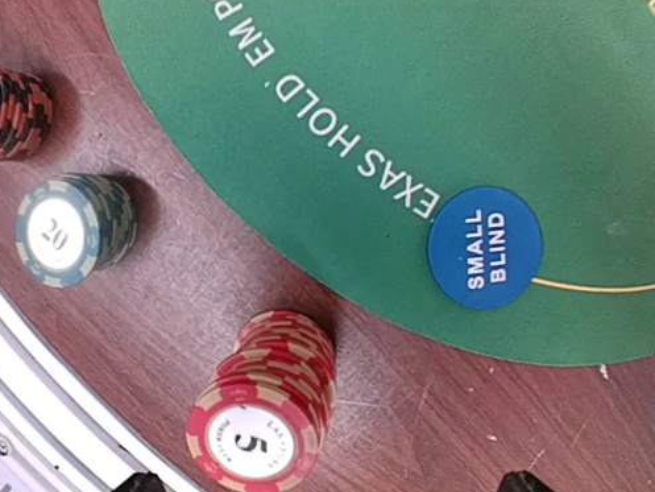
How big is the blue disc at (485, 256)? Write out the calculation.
Actual span ≈ 4.8 cm
Opposite edges: (485, 187), (485, 309)
Span in the image = 309 − 187 = 122 px
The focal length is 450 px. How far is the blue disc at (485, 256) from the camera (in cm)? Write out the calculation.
Distance from the camera = focal length × actual span ÷ span in the image = 450 × 4.8 ÷ 122 = 17.7 cm
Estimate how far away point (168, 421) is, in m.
0.19
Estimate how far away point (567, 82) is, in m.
0.16
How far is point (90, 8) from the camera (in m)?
0.15
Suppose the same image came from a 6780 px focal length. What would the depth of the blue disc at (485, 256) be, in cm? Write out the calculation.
Distance from the camera = focal length × actual span ÷ span in the image = 6780 × 4.8 ÷ 122 = 266.8 cm
